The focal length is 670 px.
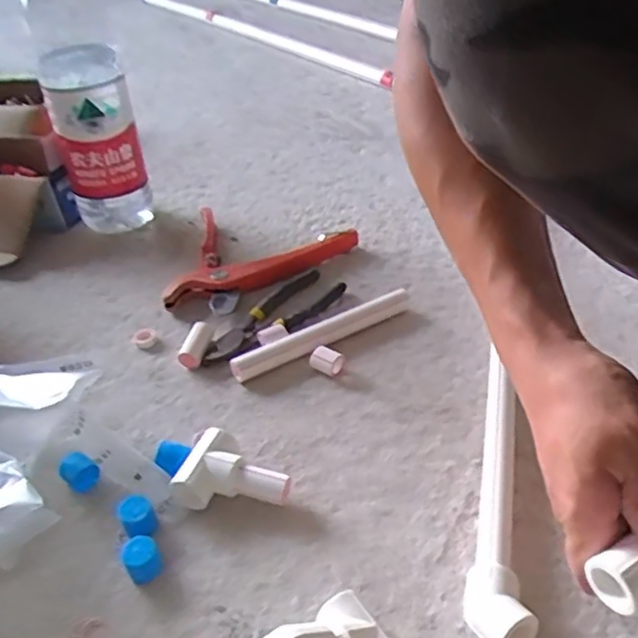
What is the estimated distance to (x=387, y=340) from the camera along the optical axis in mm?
613

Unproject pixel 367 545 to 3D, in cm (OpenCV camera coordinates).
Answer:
(3.2, 15.0, 44.6)

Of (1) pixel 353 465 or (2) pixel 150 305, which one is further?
(2) pixel 150 305

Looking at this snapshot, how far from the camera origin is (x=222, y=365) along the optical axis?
587 mm

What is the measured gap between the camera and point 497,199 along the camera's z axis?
1.310 feet

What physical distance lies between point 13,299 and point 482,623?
21.80 inches

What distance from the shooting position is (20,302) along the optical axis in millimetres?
695

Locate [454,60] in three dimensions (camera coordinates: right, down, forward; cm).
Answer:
(4.4, -8.4, 22.0)

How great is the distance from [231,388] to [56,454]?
0.147 metres

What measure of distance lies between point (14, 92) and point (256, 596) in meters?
0.957

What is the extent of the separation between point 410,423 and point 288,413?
0.099m

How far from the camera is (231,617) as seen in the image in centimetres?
41.5

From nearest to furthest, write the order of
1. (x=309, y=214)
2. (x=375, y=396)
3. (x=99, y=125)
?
(x=375, y=396)
(x=99, y=125)
(x=309, y=214)

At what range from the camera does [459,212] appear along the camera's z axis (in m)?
0.412

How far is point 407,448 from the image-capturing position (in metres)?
0.511

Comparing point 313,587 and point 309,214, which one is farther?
point 309,214

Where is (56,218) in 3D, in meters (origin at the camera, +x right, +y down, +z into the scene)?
(-0.313, -0.119, 0.799)

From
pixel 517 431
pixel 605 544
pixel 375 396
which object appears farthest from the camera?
pixel 375 396

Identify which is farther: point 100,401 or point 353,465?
point 100,401

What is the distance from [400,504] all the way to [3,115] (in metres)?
0.912

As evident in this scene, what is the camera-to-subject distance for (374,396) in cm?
55.9

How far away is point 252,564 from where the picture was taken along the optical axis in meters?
0.441

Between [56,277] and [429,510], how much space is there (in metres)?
0.481
